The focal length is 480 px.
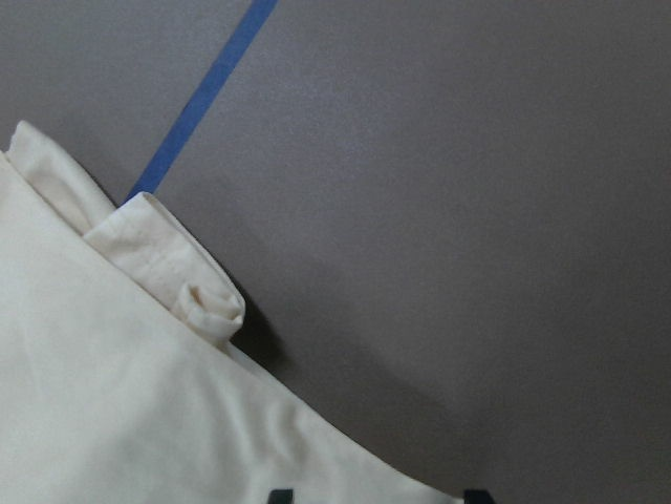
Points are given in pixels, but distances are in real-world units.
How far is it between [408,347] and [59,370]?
139 mm

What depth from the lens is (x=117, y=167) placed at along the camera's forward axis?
21.5 cm

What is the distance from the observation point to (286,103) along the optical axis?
19.8cm

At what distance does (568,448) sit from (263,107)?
16.8 centimetres

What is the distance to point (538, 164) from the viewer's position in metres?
0.171

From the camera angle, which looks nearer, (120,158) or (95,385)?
(95,385)

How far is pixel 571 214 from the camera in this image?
0.545 ft

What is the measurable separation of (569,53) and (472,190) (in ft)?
0.197

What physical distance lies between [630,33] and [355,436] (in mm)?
172

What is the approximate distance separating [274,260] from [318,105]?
0.065m

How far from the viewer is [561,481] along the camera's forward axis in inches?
6.15

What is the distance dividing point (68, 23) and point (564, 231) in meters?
0.241

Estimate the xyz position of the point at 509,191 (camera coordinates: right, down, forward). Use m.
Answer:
(0.061, -0.021, 0.172)

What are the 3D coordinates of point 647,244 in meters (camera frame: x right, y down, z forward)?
(0.102, -0.002, 0.159)

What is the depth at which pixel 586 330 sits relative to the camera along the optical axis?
0.160 metres

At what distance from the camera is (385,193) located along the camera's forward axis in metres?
0.183

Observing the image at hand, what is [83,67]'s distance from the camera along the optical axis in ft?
0.743

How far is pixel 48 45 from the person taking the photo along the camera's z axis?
0.234 meters

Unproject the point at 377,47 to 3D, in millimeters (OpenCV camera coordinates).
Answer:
(16, -80, 192)

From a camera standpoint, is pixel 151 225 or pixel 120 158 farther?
pixel 120 158

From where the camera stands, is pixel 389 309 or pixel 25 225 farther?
pixel 25 225
